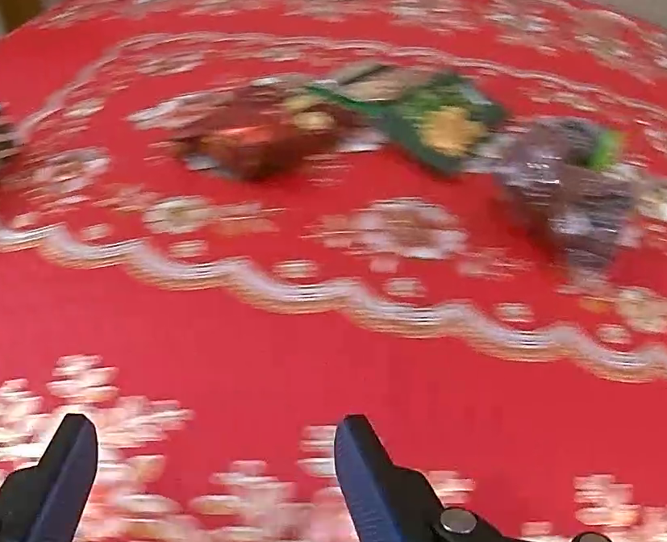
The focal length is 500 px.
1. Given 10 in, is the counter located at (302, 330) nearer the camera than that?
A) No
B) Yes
B) Yes
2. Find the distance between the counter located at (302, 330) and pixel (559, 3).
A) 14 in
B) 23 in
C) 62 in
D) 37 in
B) 23 in
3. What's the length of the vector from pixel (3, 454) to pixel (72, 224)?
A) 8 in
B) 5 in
B) 5 in
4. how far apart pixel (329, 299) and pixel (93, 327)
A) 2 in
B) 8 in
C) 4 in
C) 4 in
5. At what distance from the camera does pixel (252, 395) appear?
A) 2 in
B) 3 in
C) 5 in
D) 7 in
D) 7 in
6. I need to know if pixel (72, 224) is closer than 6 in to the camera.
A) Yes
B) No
B) No
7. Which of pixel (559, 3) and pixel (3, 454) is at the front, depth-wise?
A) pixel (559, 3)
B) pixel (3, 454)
B) pixel (3, 454)
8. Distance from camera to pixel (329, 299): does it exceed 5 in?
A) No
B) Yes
B) Yes
